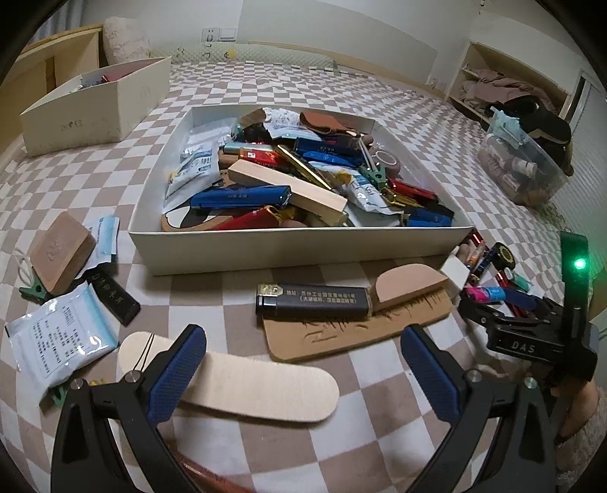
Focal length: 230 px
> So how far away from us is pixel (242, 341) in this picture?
Around 5.6in.
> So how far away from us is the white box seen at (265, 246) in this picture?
Around 6.0in.
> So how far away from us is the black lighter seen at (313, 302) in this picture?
Around 5.9in.
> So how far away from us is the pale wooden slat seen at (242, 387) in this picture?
Around 4.3in.
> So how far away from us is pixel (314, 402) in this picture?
Around 4.4in.
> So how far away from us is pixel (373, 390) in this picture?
Around 5.2in.
